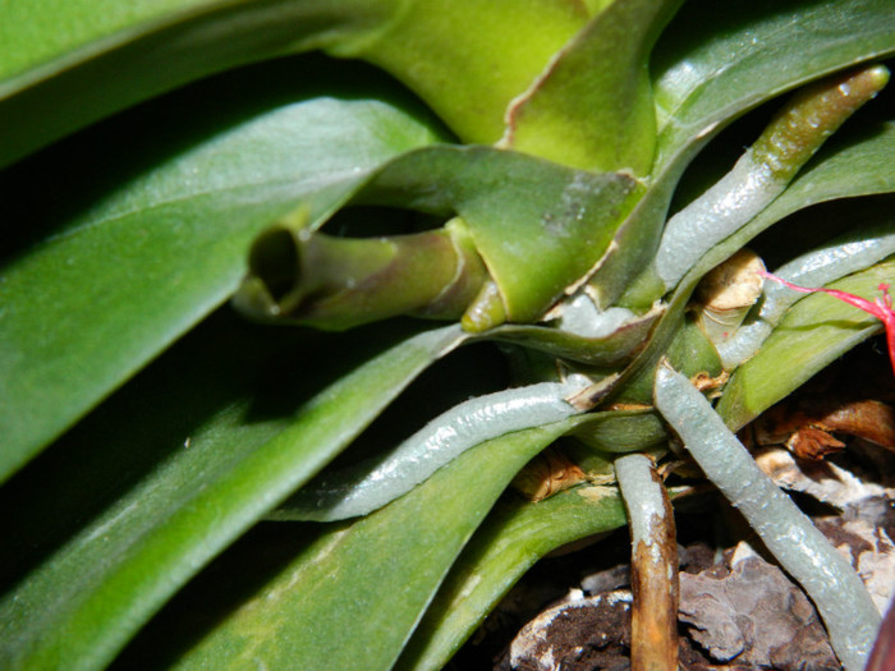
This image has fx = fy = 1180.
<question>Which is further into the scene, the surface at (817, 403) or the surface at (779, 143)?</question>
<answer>surface at (817, 403)</answer>
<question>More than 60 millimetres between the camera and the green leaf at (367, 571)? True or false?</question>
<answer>true</answer>
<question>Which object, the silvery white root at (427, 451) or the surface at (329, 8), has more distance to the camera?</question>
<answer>silvery white root at (427, 451)</answer>
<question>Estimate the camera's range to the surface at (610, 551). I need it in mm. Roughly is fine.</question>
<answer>148</answer>
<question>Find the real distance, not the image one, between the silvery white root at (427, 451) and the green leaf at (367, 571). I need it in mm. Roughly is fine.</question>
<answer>14</answer>
